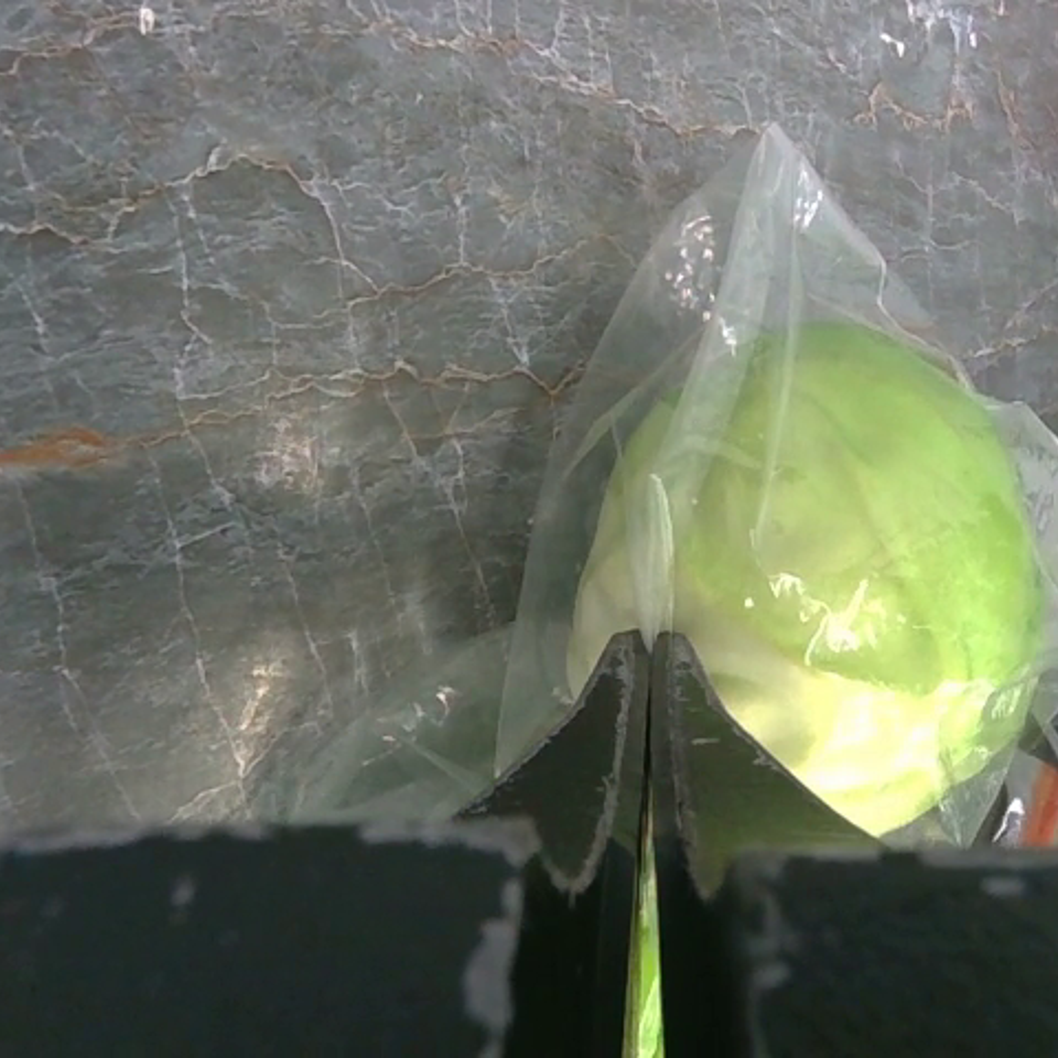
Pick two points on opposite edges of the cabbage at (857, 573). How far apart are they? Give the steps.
Real span ≈ 8.3 cm
Endpoints: (619, 456), (1033, 659)
Span in pixels = √((1033 - 619)² + (659 - 456)²) = 461 px
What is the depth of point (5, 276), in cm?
13.5
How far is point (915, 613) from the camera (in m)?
0.154
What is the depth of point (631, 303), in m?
0.200
